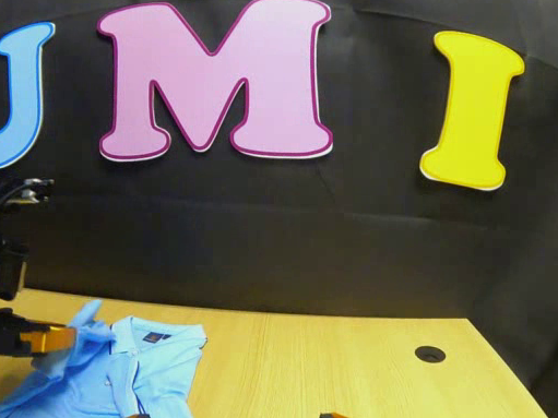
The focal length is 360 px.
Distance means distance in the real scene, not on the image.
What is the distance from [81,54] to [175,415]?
0.594 m

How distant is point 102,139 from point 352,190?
40.3cm

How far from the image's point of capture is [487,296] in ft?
1.970

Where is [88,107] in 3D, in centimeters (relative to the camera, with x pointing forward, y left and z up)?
(47.6, 28.8, 19.6)

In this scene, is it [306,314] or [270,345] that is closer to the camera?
[270,345]

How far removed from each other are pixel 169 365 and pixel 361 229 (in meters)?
0.382

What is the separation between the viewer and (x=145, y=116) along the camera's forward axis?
0.490 m

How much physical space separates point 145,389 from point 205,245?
0.950 feet

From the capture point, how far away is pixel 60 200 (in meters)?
0.537

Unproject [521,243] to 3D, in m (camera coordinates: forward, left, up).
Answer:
(0.561, -0.475, -0.050)

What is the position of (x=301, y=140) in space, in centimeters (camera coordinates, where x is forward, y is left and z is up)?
(51.6, -3.6, 11.7)

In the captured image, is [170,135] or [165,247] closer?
[170,135]

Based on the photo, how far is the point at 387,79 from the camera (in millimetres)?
485

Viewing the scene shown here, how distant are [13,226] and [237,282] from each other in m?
0.476

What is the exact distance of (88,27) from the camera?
424 mm

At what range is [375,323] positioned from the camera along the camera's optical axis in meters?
0.590

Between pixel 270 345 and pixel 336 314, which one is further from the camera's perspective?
pixel 336 314

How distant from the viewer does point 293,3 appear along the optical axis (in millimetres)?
444

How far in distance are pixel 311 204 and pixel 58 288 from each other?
56.1 centimetres

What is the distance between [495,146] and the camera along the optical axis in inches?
19.99

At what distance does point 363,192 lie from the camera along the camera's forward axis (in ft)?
1.783
